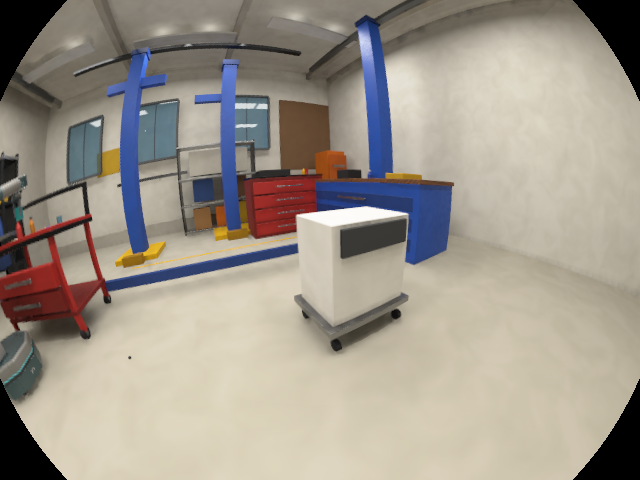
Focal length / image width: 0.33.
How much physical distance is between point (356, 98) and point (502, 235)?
4.426 m

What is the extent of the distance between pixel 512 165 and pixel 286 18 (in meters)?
4.310

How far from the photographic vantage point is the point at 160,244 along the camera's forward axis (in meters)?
2.967

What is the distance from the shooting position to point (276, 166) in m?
5.180

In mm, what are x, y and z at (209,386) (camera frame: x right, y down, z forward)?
(-545, 722, 758)

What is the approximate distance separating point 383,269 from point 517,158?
2.858 m

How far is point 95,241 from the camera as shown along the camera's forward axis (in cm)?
301.2

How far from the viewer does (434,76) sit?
2.540 m

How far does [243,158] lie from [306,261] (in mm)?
3900

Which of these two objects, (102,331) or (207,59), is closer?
(102,331)

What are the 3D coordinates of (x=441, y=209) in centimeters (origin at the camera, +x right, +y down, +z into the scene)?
(143.0, -35.9, 217.3)

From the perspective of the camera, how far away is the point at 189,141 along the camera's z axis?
390.7cm

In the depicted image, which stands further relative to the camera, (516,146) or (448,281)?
(516,146)

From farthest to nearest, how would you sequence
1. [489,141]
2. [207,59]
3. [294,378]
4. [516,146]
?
1. [207,59]
2. [489,141]
3. [516,146]
4. [294,378]

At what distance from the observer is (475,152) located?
243.0 cm

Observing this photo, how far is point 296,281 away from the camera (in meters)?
1.886

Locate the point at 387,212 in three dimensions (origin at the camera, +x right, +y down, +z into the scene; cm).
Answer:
(38.2, -15.6, 114.2)

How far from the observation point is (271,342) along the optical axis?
1119 millimetres

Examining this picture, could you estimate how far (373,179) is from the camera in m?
2.369

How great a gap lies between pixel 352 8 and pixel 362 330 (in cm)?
471.5

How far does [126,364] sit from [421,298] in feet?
7.007

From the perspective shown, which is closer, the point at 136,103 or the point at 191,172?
the point at 136,103

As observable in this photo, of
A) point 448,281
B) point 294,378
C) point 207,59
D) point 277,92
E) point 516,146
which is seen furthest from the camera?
point 277,92
